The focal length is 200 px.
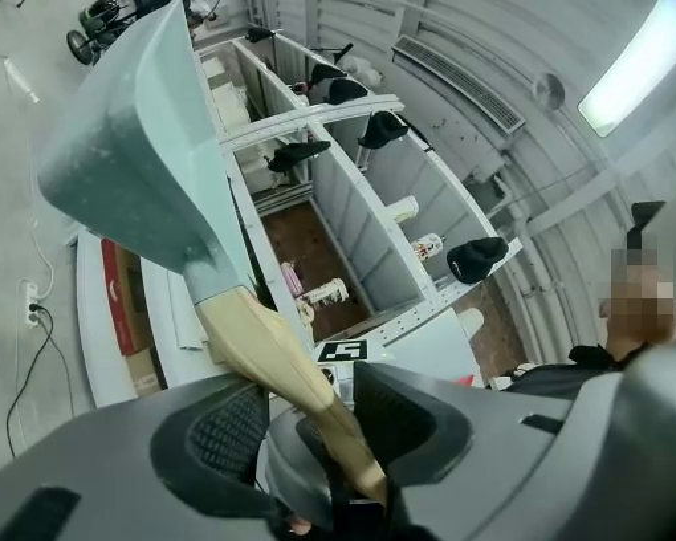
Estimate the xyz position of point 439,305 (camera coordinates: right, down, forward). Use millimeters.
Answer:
(332, 114, 622)

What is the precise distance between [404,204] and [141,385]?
4.630ft

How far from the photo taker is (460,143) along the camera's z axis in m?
1.25

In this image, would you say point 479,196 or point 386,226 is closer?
point 386,226

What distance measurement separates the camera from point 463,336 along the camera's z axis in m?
0.68

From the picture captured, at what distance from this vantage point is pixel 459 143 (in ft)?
4.15

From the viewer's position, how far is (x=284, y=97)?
2.967ft

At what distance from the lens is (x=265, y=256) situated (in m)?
0.60

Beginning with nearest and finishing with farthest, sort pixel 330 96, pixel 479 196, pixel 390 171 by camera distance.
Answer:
pixel 330 96 < pixel 390 171 < pixel 479 196

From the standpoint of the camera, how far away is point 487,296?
1433mm

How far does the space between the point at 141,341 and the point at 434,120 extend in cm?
238.0

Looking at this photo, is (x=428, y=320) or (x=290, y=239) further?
(x=290, y=239)

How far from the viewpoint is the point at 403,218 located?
0.80 metres

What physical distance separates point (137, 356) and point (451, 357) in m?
1.30

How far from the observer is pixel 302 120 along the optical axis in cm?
81.1

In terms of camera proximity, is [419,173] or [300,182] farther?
[300,182]

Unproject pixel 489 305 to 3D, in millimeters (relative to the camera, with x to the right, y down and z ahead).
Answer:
(1217, 278, 1413)

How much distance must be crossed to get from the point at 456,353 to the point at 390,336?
31.0 cm

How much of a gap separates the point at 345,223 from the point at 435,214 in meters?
0.49

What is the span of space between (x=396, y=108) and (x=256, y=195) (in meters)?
1.11

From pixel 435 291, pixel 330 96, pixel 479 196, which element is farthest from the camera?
pixel 479 196

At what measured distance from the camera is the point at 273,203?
1.32 m

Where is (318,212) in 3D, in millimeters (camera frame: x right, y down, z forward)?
(-132, -411, 1374)
